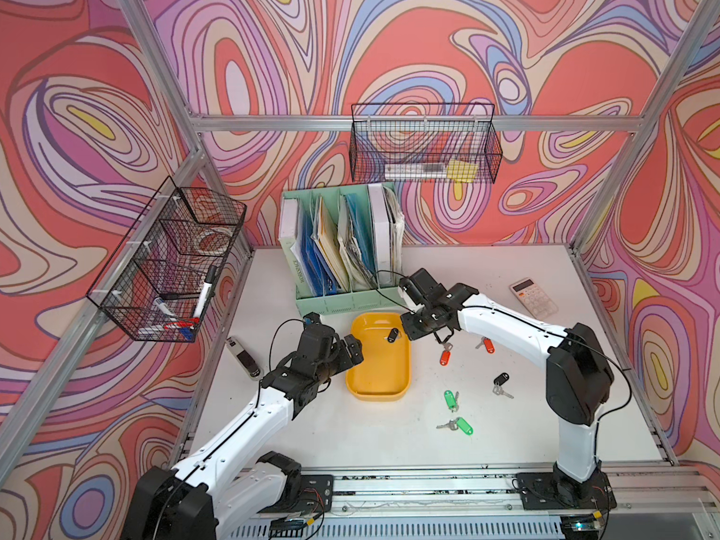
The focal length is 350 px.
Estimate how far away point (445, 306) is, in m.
0.637
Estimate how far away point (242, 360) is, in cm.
90.3
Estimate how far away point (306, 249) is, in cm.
91.0
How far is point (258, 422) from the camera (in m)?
0.518
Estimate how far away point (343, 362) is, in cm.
75.6
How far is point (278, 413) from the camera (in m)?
0.539
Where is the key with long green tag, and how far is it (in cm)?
(452, 400), 88.7 cm
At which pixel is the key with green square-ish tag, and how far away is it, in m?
(459, 423), 0.848 m
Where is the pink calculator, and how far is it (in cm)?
(529, 290), 108.8 cm
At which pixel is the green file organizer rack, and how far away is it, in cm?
(342, 245), 92.6 cm
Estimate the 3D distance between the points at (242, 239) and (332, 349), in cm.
66.2
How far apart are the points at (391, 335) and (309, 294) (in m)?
0.268
